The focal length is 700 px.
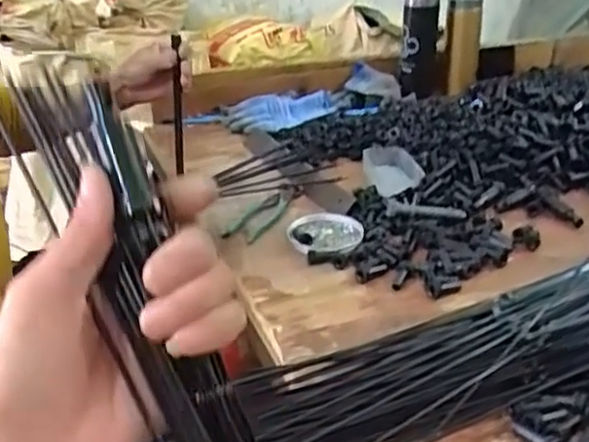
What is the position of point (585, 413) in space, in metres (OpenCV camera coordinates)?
(0.233, 0.154, 0.575)

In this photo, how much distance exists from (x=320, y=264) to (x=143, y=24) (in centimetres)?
168.3

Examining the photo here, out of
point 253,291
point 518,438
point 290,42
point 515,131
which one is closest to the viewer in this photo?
point 518,438

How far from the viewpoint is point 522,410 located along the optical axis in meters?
0.574

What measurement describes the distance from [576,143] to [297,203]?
1.301 feet

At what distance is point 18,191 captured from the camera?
2184 mm

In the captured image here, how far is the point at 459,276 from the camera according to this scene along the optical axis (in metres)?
0.758

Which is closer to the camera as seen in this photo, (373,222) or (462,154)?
(373,222)

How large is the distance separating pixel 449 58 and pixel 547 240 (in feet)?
1.833

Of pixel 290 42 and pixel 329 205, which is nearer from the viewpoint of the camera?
pixel 329 205

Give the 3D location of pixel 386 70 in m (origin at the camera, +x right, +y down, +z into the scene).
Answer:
(0.170, -0.278, 1.300)

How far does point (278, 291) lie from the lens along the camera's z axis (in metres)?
0.748

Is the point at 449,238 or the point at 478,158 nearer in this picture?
the point at 449,238

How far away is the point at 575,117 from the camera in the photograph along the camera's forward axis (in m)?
1.046

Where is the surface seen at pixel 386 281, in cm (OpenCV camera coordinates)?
(9.7, 6.5, 75.5)

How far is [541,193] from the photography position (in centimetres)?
91.4

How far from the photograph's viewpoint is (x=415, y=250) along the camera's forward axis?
794 millimetres

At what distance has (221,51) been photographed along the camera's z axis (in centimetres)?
224.5

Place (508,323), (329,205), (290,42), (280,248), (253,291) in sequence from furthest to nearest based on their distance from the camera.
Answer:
(290,42), (329,205), (280,248), (253,291), (508,323)

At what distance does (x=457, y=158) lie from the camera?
3.158 ft

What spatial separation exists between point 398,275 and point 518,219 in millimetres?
212

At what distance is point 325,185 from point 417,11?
1.433 feet

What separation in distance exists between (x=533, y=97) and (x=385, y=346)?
67.9 centimetres
